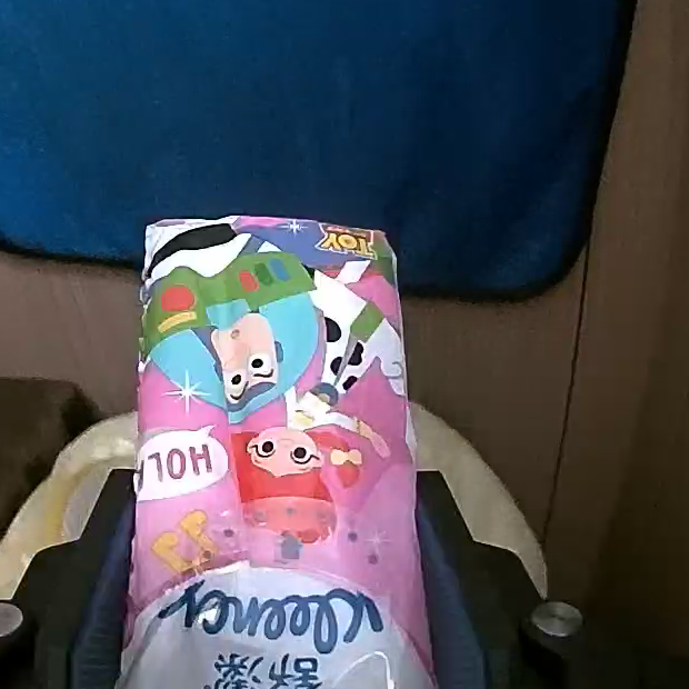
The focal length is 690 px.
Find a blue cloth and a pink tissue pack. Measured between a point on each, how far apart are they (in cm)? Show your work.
Blue cloth: at (397, 51), depth ~ 28.7 cm
Pink tissue pack: at (279, 638), depth ~ 8.6 cm
Gap in the image plane ~ 17.0 cm
Depth gap = 28.7 - 8.6 = 20.1 cm
Total distance = sqrt(gap in the image plane**2 + depth gap**2) = sqrt(17.0**2 + 20.1**2) = 26.3 cm
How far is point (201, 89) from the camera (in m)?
0.315
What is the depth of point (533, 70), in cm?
27.8
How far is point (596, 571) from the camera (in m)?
0.457
